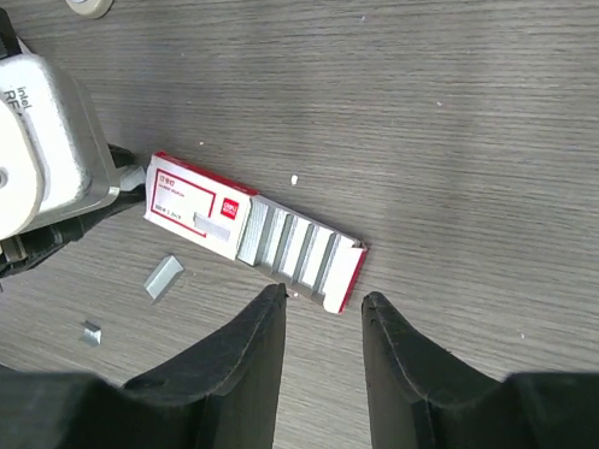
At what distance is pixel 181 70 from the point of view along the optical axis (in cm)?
27.1

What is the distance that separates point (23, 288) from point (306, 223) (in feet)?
0.850

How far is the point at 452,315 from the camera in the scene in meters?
0.219

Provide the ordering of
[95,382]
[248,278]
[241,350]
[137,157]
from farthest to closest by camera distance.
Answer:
[137,157], [248,278], [241,350], [95,382]

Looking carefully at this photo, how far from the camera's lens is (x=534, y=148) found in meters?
0.192

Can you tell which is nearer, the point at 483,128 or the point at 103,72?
the point at 483,128

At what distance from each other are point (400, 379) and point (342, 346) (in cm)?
18.0

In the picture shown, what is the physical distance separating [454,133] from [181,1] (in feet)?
0.540

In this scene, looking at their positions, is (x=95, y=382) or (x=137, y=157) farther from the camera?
(x=137, y=157)

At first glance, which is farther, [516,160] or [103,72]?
[103,72]

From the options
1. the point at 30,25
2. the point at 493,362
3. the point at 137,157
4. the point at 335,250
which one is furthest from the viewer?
the point at 30,25

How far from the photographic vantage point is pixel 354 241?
0.234 metres

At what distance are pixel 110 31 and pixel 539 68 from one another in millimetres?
239

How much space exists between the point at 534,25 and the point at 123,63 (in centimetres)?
22.5

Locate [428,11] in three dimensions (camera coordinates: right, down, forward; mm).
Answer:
(56, -92, 203)

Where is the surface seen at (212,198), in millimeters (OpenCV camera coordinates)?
(-47, -14, 260)

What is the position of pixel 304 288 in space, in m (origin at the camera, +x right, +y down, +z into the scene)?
(0.003, 0.035, 0.254)

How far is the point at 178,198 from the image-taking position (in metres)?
0.271

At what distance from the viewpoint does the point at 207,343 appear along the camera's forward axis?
97 mm

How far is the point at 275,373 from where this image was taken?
121mm

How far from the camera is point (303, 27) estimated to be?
232 millimetres

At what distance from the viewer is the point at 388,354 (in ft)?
0.291

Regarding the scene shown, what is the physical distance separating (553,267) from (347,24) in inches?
5.66
